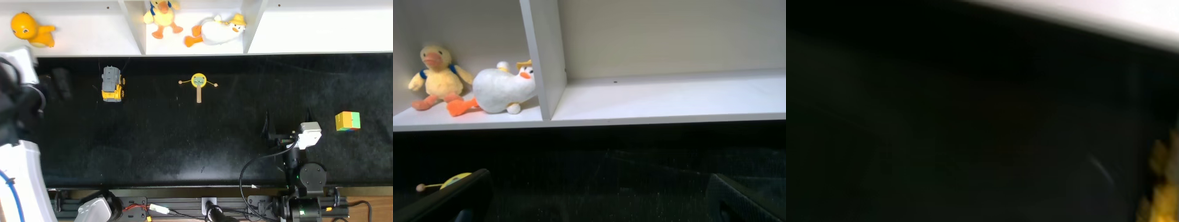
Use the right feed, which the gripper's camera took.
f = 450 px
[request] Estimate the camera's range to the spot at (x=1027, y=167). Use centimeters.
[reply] Roughly 33.2 cm.
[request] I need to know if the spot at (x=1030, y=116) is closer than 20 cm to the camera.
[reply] no
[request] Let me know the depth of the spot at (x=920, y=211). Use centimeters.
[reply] Somewhere near 33.3 cm.
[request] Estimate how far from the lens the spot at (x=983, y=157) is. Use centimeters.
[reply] Its depth is about 33.8 cm.
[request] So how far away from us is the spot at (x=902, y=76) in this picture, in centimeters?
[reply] Approximately 36.4 cm.
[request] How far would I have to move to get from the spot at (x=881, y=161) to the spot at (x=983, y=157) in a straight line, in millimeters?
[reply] Around 75 mm.
